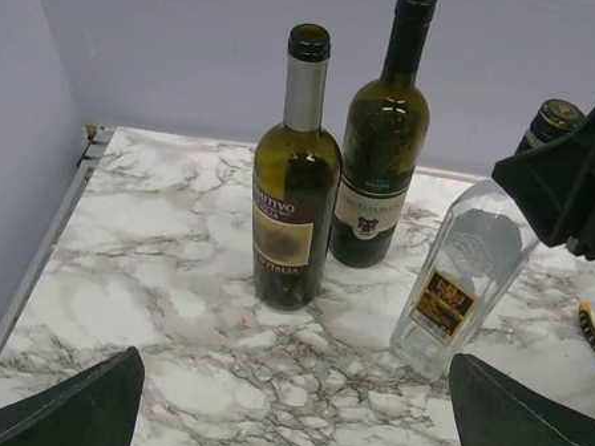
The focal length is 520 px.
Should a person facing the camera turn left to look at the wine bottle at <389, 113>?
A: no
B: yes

B

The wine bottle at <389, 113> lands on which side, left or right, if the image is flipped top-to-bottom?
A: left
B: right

B

